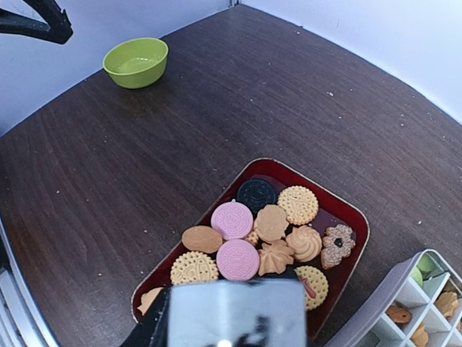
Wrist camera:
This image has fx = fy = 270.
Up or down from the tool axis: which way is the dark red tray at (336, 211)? Go down.
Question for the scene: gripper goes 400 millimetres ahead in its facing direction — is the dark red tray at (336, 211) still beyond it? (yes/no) No.
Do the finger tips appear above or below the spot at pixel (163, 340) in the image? In the image, the finger tips are above the spot at pixel (163, 340).
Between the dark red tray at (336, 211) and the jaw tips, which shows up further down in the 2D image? In the 2D image, the jaw tips appear further down.
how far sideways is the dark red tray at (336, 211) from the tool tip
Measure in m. Best guess: 0.143 metres right.
